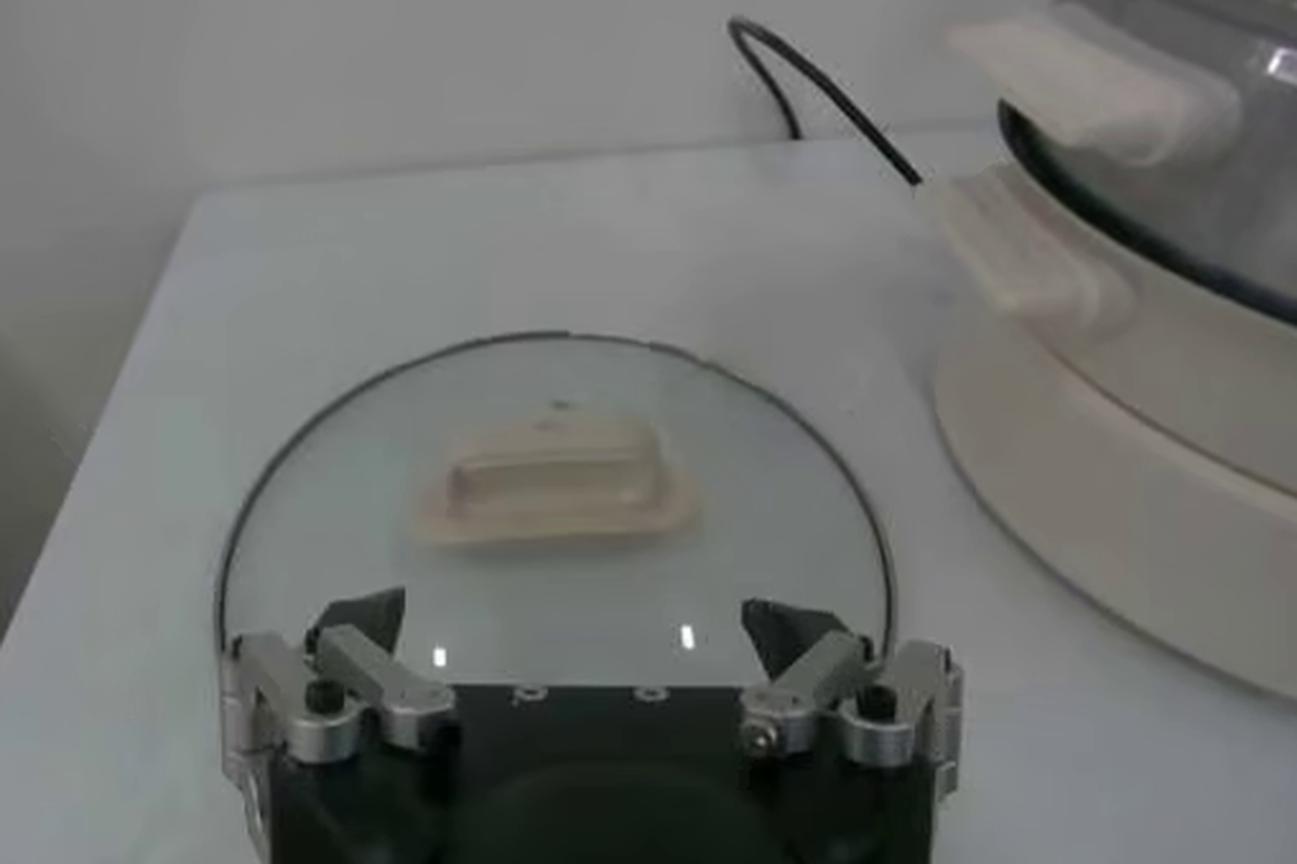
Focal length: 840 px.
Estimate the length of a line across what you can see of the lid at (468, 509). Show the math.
True size ≈ 27.7 cm
Edge pixels: (245, 509), (865, 509)
Apparent size = 865 − 245 = 620 px
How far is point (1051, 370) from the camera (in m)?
0.316
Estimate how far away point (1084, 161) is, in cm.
28.3
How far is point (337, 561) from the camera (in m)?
0.359
